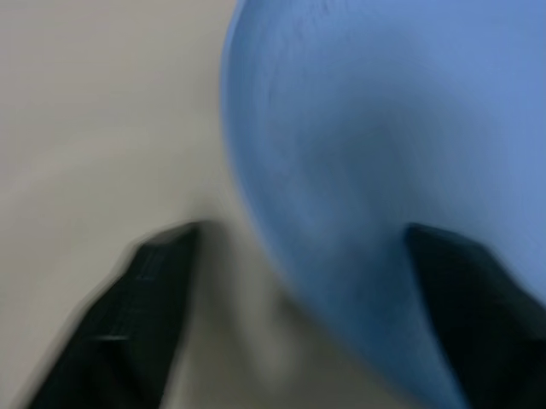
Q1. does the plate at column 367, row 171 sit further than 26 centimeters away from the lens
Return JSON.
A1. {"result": false}

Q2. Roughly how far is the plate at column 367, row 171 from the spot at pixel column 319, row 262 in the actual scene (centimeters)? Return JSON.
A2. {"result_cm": 3.4}

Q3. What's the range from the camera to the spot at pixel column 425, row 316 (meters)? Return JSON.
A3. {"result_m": 0.093}

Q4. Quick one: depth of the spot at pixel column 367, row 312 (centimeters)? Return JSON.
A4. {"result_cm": 9.3}

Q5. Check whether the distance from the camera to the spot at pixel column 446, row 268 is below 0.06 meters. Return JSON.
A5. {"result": false}

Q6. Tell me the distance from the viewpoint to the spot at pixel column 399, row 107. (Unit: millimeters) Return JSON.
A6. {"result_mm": 117}

